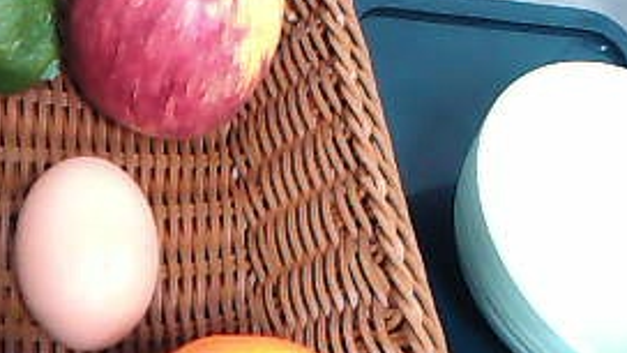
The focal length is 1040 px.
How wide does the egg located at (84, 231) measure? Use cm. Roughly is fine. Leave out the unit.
4

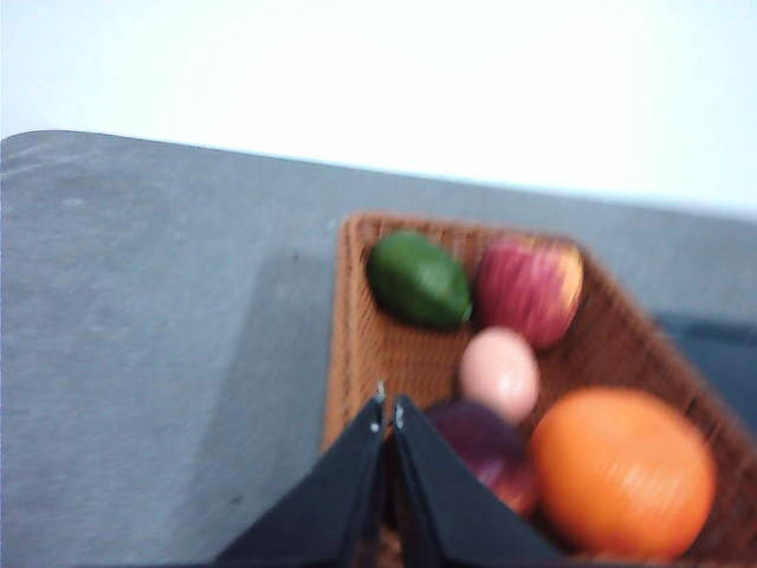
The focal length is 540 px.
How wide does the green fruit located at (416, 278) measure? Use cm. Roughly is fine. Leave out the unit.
6

